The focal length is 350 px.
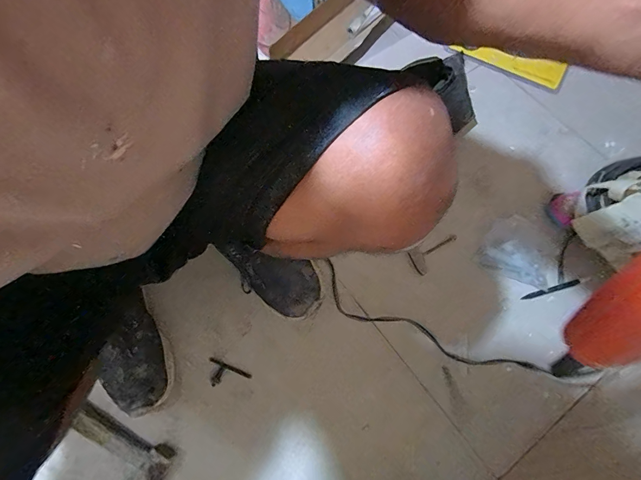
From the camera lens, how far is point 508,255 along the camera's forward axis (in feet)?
2.079

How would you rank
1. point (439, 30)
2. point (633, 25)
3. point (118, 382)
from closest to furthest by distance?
point (633, 25)
point (439, 30)
point (118, 382)

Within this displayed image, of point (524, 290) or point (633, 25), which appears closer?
point (633, 25)

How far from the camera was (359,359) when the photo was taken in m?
0.603

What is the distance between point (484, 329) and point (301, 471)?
37.3cm

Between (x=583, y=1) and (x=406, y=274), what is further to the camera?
(x=406, y=274)

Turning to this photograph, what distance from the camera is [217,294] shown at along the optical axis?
612 mm

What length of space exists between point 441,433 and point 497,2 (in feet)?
1.862

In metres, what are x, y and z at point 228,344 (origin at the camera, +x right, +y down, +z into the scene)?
(-0.158, 0.181, 0.599)

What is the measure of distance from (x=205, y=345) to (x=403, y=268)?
0.373 meters

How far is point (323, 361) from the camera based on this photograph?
0.605 meters

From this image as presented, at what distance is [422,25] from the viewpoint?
0.270 m

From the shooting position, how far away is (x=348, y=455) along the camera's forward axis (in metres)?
0.549

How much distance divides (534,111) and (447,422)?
0.672m

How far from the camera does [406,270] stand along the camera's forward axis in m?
0.639

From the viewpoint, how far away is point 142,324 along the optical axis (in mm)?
562

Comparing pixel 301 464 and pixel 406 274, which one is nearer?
pixel 301 464

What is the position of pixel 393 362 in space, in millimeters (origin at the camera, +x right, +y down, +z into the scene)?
(125, 210, 595)

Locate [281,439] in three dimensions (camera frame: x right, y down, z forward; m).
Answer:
(-0.062, 0.316, 0.552)

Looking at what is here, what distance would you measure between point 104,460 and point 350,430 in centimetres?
38.2

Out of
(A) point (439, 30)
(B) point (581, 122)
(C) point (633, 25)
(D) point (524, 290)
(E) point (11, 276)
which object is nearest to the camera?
(C) point (633, 25)

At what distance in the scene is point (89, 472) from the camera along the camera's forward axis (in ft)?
1.742

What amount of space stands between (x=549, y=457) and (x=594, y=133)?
62.8 centimetres
